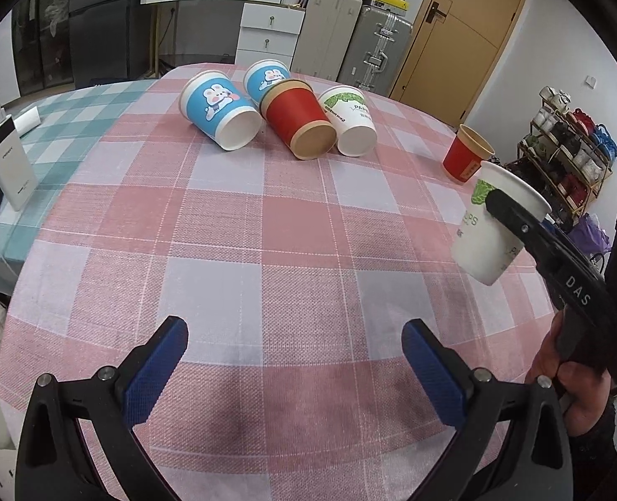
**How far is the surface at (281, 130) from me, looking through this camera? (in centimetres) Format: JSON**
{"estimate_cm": 26.9}

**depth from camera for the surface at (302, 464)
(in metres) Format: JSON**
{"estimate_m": 0.121}

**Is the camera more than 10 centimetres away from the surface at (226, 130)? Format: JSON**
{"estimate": true}

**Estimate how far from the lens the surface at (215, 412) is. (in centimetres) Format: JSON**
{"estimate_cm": 12.8}

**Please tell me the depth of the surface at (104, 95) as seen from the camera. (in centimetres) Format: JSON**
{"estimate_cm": 43.0}

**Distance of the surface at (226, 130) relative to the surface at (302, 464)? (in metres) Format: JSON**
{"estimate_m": 0.290}

